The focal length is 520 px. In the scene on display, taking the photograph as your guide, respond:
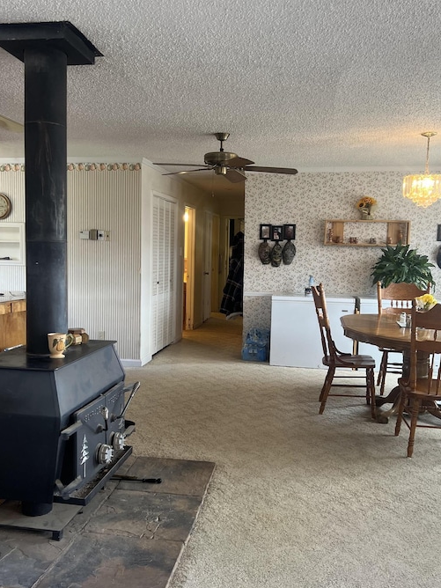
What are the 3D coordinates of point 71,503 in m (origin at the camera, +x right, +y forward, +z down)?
(-0.67, 2.32, 0.94)

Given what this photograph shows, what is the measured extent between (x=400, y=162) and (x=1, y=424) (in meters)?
5.05

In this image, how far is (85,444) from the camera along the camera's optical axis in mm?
2371

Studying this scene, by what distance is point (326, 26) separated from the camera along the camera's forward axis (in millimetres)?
2308

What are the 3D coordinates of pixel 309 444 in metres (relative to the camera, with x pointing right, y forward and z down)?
(0.62, 3.66, 1.05)

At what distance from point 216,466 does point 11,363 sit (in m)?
1.51

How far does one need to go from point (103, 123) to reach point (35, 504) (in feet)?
9.65

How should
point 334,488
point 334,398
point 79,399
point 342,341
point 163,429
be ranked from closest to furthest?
point 79,399 < point 334,488 < point 163,429 < point 334,398 < point 342,341

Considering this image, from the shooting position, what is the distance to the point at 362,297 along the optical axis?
246 inches

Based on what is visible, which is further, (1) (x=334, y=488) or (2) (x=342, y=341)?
(2) (x=342, y=341)

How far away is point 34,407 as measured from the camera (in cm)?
219

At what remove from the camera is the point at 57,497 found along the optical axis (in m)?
2.28

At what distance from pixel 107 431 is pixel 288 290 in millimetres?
4169

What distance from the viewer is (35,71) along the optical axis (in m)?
2.41

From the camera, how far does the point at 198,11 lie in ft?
7.09

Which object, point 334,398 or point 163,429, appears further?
point 334,398

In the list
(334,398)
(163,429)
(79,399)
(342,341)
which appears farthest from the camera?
(342,341)

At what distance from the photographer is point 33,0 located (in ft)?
6.80

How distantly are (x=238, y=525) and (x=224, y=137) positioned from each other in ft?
10.3

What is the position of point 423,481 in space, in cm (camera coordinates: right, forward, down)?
(119, 310, 110)

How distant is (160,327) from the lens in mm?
6656

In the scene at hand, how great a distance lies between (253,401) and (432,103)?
8.94 feet

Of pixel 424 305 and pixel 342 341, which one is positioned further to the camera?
pixel 342 341
